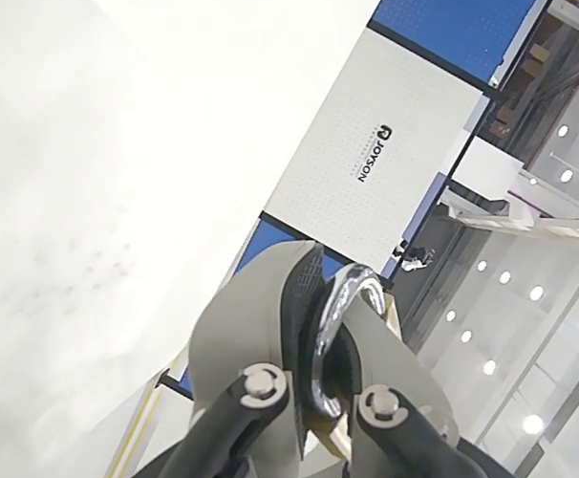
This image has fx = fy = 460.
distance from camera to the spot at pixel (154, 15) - 0.2m
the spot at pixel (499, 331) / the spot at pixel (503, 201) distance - 3.3m
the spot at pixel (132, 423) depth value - 3.7m
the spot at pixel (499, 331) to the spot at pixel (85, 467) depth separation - 7.2m
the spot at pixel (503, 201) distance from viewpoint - 11.2m
